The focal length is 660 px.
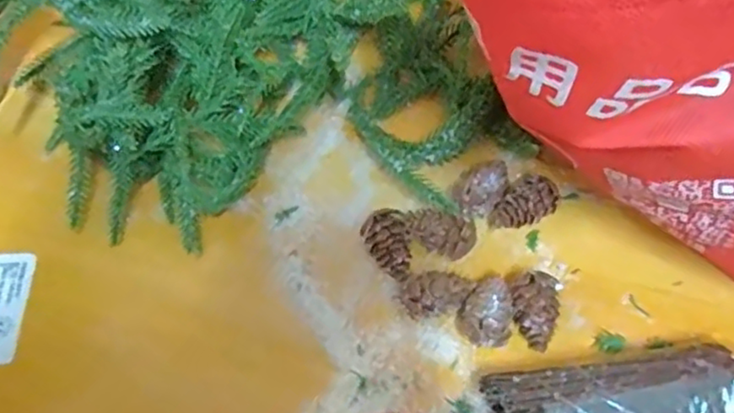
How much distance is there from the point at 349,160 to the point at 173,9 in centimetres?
12.3

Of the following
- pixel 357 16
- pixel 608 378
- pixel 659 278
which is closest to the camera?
pixel 608 378

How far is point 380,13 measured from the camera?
37.4 centimetres

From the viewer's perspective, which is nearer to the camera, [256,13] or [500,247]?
[500,247]

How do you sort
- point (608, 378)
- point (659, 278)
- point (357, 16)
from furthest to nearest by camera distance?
point (357, 16) > point (659, 278) > point (608, 378)

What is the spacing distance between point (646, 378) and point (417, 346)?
3.94 inches

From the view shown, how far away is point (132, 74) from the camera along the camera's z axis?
31.7cm

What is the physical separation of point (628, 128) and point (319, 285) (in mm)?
166

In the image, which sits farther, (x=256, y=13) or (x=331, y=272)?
(x=256, y=13)

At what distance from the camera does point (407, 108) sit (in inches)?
14.82

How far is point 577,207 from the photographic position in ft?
1.129

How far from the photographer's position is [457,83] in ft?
1.159

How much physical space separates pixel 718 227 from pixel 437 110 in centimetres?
15.9

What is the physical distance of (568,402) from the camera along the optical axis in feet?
0.896

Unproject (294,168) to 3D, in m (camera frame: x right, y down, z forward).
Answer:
(-0.040, -0.021, 0.365)

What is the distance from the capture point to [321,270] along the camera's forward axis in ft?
1.097

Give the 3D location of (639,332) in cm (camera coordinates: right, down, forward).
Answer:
(12.9, 5.9, 31.2)

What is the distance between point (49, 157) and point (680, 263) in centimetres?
34.7

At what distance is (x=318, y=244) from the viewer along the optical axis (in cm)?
34.2

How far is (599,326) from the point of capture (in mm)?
313

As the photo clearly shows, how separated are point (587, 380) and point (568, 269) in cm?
6.7

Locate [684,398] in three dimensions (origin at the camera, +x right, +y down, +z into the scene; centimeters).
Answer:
(13.2, 7.9, 27.4)

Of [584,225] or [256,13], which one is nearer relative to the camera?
[584,225]
